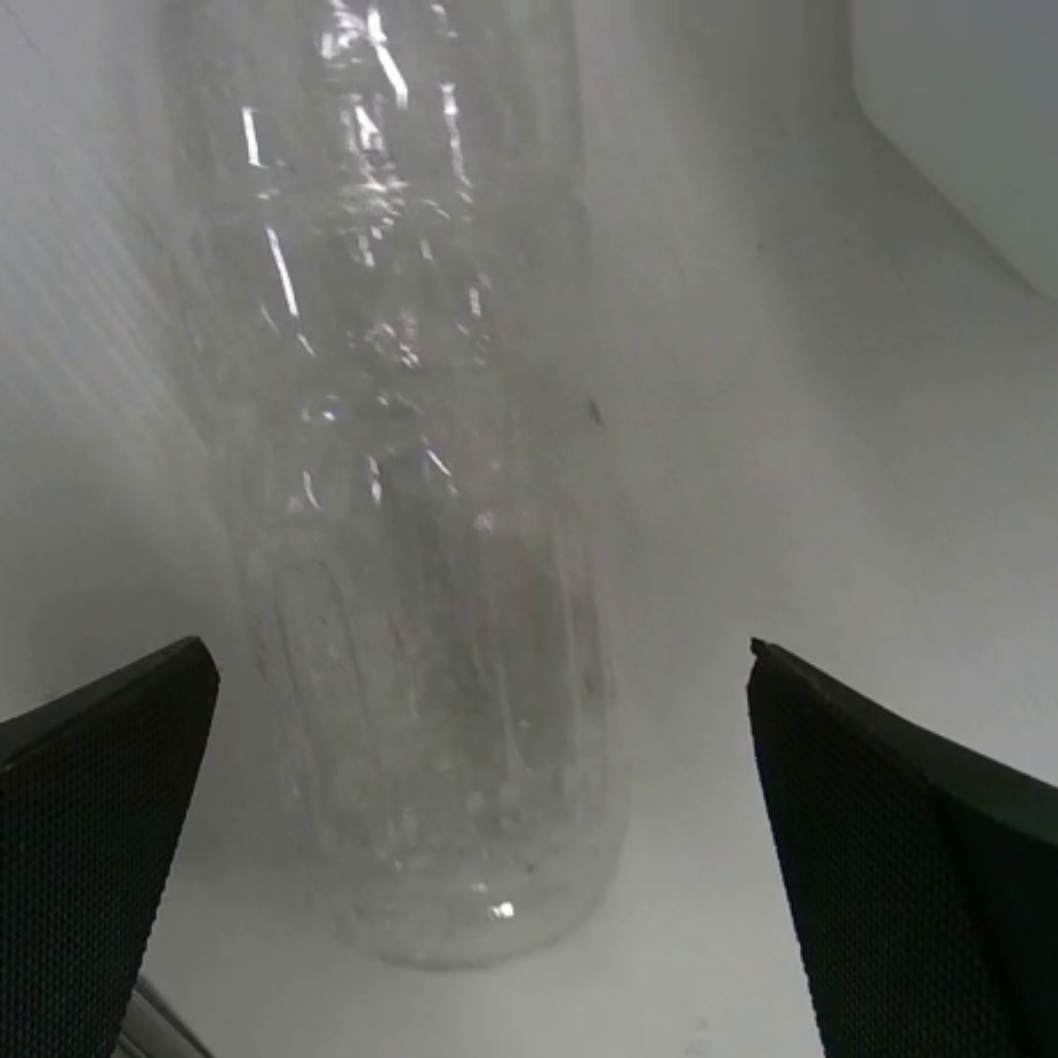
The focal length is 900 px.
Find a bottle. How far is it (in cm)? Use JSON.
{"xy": [373, 240], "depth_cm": 16.5}
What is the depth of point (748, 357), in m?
0.18
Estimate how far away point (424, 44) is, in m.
0.16
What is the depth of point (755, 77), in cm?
16.9
